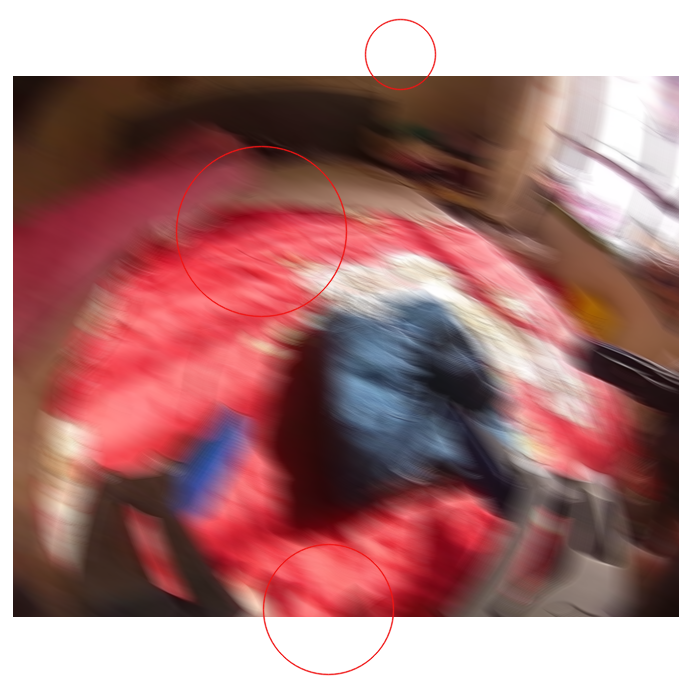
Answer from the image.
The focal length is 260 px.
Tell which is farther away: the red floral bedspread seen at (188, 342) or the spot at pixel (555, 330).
spot at pixel (555, 330)
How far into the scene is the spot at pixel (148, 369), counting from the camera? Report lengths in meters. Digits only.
0.220
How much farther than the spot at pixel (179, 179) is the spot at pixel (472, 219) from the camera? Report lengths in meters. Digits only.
0.918
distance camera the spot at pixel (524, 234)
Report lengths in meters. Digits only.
1.339
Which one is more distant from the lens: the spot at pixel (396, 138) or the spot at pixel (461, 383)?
spot at pixel (396, 138)
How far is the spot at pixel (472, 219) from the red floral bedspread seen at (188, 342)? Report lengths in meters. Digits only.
1.720
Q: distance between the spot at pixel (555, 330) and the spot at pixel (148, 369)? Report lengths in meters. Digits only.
0.638
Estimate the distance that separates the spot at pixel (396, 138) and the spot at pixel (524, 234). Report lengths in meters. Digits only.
1.113
